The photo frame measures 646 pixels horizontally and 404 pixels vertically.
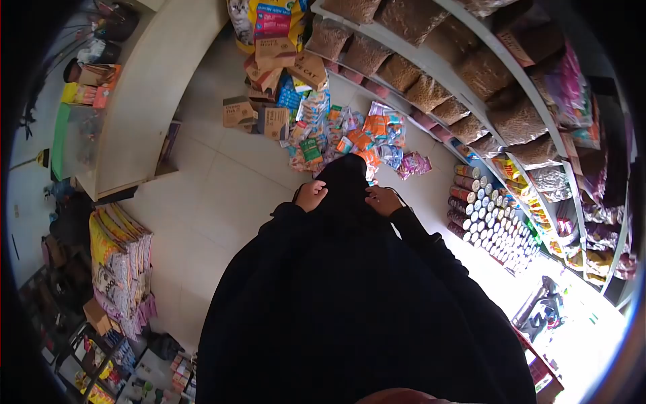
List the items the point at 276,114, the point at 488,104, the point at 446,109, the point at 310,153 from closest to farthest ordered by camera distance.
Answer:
the point at 488,104 → the point at 446,109 → the point at 276,114 → the point at 310,153

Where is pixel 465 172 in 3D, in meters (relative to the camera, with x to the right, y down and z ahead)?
(0.856, -0.217, 1.057)

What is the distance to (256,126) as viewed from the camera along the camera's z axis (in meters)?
0.989

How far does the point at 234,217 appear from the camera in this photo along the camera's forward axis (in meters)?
1.163

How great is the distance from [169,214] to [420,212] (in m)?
1.668

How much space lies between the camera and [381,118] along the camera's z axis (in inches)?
41.80

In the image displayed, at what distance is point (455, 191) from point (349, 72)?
94.8 centimetres

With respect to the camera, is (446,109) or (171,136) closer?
(446,109)

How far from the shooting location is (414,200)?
1.236 metres

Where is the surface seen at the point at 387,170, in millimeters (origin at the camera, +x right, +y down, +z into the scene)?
(356, -221, 1164)

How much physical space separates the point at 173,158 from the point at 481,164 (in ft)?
6.173

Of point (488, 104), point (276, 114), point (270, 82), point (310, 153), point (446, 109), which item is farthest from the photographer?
point (310, 153)

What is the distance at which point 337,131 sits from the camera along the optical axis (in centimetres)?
105.8

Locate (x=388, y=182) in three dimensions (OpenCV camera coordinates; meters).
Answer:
(0.366, -0.152, 1.188)

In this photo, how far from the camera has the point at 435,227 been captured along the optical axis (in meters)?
1.243

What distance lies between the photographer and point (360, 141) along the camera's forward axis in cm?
106.5

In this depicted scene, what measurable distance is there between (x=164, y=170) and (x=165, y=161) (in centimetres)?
6.3

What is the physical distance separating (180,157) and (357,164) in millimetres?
1076

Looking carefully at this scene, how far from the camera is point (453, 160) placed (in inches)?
44.50

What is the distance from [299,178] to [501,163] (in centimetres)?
110.1

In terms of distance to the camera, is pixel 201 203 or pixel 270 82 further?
pixel 201 203

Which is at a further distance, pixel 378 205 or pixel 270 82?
pixel 270 82

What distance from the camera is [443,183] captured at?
118.7 cm
